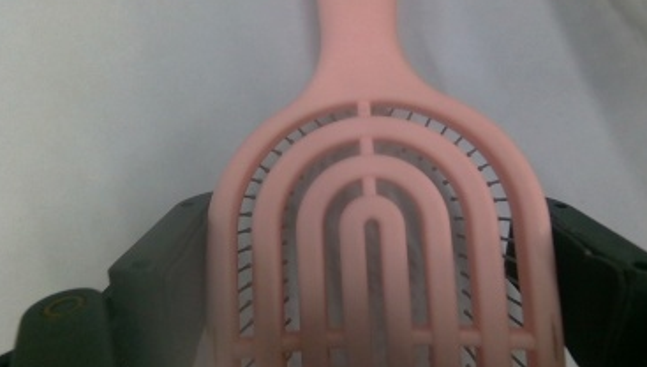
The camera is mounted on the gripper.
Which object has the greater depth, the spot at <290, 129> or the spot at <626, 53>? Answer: the spot at <626, 53>
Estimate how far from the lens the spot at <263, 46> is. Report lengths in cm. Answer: around 12.2 cm
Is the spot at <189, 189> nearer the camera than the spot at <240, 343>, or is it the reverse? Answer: the spot at <240, 343>
